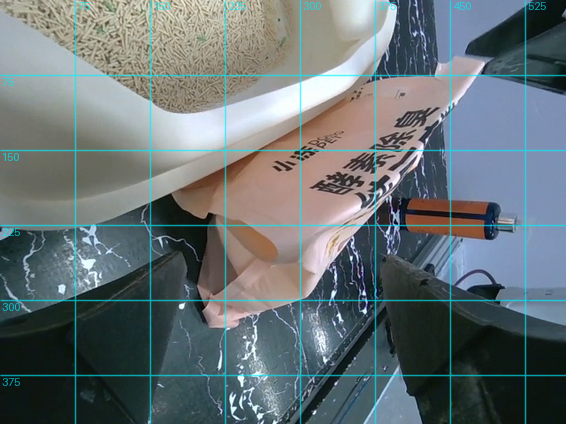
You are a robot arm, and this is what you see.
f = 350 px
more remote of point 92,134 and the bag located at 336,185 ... the bag located at 336,185
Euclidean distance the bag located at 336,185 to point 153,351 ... 0.110 metres
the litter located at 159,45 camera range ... 0.231 metres
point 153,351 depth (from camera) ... 0.114 metres
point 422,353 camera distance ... 0.102 metres
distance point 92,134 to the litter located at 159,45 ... 0.181 metres
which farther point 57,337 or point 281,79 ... point 281,79
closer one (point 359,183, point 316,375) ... point 359,183
